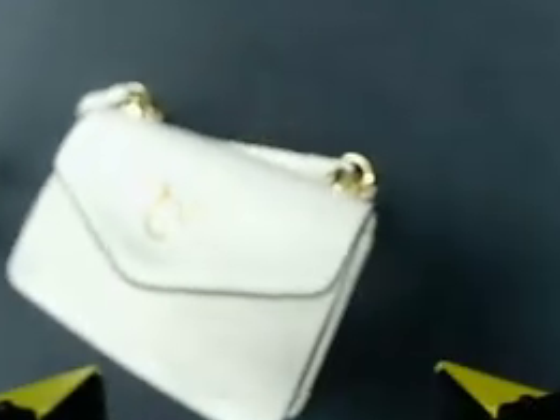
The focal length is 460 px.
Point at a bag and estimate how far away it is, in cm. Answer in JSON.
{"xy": [189, 264], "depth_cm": 22.6}
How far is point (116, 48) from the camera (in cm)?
35.5
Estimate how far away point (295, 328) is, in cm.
20.6
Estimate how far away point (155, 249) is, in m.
0.233
